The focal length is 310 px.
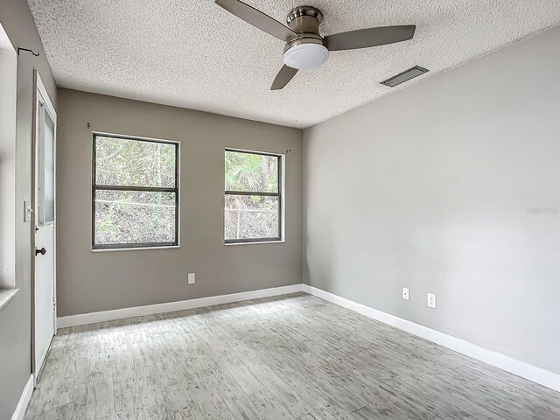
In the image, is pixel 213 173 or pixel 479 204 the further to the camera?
pixel 213 173

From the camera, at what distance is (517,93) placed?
238cm

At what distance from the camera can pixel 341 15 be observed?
6.70ft

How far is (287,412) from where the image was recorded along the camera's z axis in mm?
1915

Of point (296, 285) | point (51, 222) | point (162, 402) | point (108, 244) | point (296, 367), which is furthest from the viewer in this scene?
point (296, 285)

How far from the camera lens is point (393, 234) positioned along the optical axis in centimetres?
337

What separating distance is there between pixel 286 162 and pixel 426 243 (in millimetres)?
2346

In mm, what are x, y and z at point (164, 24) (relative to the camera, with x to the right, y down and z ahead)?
(-784, -1260, 2139)

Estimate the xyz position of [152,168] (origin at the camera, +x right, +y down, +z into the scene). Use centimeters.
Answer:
(-153, -50, 378)

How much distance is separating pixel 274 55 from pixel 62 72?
199 centimetres

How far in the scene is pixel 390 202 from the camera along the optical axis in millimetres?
3406

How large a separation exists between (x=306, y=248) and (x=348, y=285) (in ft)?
3.23

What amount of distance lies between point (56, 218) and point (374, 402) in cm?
336

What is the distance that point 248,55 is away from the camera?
255 cm

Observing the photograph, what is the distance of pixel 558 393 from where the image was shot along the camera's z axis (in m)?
2.11

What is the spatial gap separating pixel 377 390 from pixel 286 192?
9.80ft

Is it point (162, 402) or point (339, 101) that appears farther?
point (339, 101)

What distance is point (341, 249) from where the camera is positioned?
407 cm

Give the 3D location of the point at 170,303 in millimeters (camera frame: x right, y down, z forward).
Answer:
(-1325, 1124, 3789)

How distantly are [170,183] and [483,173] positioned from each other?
3.29 meters

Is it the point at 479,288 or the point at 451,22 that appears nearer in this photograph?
the point at 451,22

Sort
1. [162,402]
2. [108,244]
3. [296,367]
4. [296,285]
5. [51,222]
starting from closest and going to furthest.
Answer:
[162,402], [296,367], [51,222], [108,244], [296,285]

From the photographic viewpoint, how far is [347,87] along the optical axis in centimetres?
320
